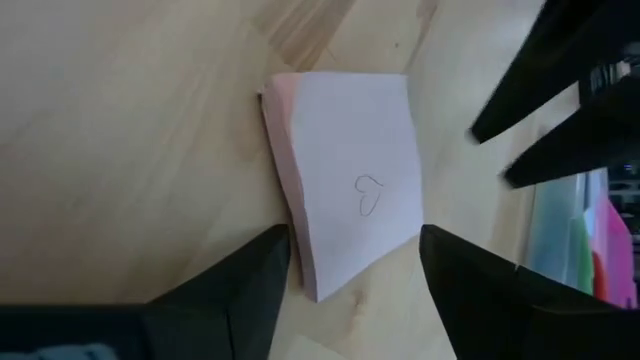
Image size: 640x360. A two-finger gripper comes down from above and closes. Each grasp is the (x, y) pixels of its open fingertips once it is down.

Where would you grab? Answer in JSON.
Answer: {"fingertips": [[322, 48], [385, 267]]}

